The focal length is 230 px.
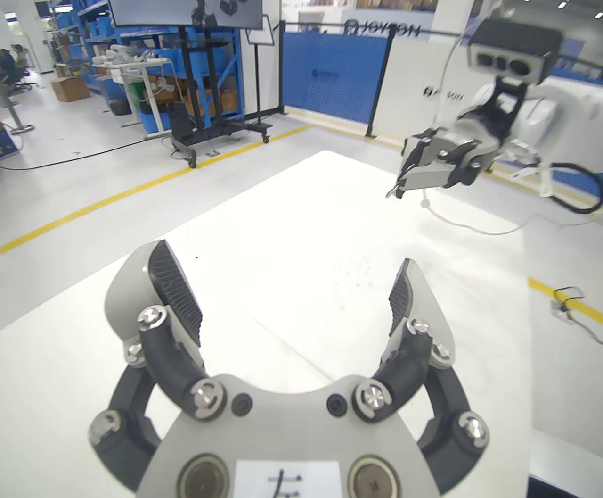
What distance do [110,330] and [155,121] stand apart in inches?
123.46

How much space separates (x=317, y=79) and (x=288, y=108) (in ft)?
2.249

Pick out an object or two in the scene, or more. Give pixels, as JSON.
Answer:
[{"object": "thin metal key", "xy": [391, 191]}]

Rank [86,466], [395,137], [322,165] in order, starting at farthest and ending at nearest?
[395,137], [322,165], [86,466]

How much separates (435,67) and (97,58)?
3.729 meters

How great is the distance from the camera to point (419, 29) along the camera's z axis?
202.5cm

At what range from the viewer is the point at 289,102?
3291mm

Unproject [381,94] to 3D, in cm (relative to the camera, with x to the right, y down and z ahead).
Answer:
(103.8, -181.0, 255.2)

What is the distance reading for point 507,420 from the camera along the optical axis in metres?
0.241

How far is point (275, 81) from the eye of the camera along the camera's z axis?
3.113 meters

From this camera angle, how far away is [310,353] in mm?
282

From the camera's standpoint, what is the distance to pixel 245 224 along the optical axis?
443 millimetres

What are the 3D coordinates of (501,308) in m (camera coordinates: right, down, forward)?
(0.345, 0.097, 0.353)

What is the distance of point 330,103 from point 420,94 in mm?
1110

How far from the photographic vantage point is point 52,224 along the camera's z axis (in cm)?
143.4

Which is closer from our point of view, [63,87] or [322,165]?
[322,165]

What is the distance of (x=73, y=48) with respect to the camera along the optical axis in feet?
13.296

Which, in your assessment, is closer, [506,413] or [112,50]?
[506,413]
